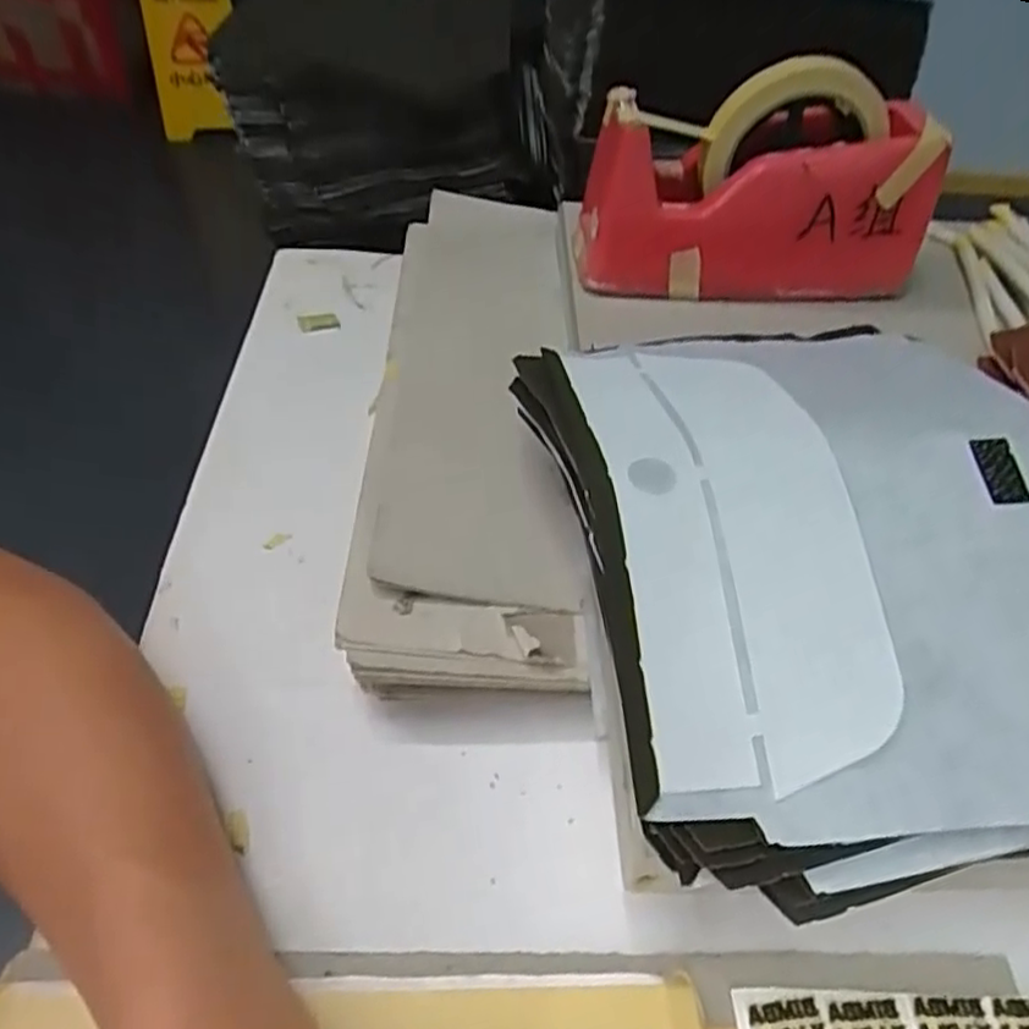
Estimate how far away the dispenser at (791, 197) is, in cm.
47.1
